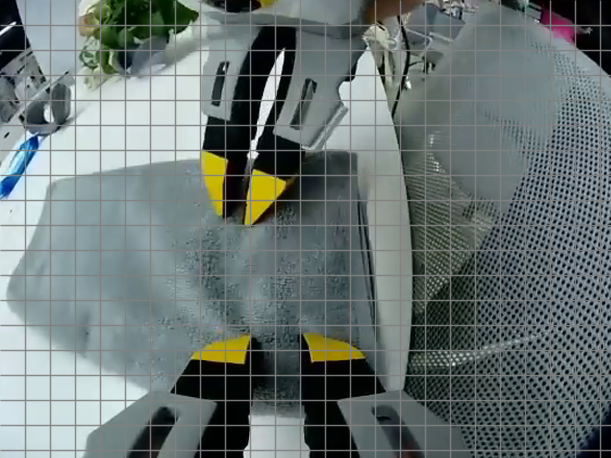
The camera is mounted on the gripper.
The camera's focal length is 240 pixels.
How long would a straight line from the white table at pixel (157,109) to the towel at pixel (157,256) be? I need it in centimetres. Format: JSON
{"result_cm": 26.3}
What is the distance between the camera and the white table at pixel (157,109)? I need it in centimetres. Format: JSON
{"result_cm": 27.8}
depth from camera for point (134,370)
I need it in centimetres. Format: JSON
{"result_cm": 10.0}
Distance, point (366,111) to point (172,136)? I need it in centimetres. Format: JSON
{"result_cm": 22.6}
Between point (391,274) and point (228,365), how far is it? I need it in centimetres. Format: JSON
{"result_cm": 11.7}
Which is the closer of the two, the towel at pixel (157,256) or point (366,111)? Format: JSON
{"result": "towel at pixel (157,256)"}
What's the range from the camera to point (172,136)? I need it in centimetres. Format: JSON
{"result_cm": 23.5}
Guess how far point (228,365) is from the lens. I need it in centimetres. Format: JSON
{"result_cm": 7.7}
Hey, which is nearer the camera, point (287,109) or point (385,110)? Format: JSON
{"result": "point (287,109)"}
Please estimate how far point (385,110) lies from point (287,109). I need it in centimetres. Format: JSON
{"result_cm": 20.4}
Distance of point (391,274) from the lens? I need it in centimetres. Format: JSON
{"result_cm": 15.5}
